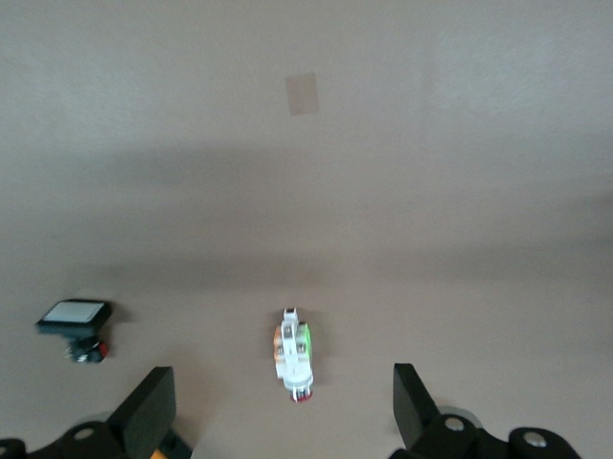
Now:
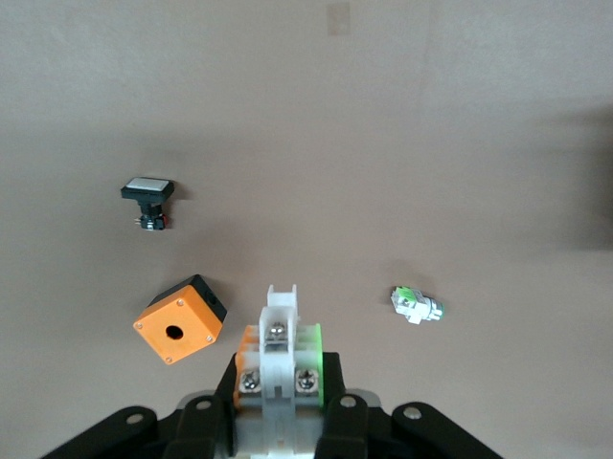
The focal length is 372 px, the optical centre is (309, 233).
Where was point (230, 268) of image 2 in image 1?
[192, 399]
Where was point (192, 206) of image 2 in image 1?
[137, 329]
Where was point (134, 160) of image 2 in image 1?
[59, 278]
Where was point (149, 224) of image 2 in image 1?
[82, 357]
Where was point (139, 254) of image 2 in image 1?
[76, 389]
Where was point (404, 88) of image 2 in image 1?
[396, 174]
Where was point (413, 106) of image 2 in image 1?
[409, 195]
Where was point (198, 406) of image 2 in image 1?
on the gripper
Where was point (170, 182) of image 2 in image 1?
[105, 304]
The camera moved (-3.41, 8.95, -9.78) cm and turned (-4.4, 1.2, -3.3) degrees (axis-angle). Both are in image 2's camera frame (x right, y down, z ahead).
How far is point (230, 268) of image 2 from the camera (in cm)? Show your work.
Same point in image 1: (192, 399)
Lens distortion: small
With the camera's turn undone = (192, 399) rotated by (4.4, -1.2, 3.3) degrees = (179, 360)
Shift in y = 360 − 268 = 92 px
Pixels from centre = 360 − 233 = 127 px
Depth = (focal length × move down − pixels from centre × move ahead) / shift = (372 × 8.95 − 127 × (-9.78)) / 92 = (3329.4 − (-1242.06)) / 92 = 4571.46 / 92 = 49.7 cm
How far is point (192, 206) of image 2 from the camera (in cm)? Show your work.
Same point in image 1: (137, 329)
Lens distortion: small
With the camera's turn undone = (137, 329) rotated by (4.4, -1.2, 3.3) degrees = (126, 290)
Shift in y = 290 − 206 = 84 px
Pixels from centre = 290 − 233 = 57 px
Depth = (focal length × move down − pixels from centre × move ahead) / shift = (372 × 8.95 − 57 × (-9.78)) / 84 = (3329.4 − (-557.46)) / 84 = 3886.86 / 84 = 46.3 cm
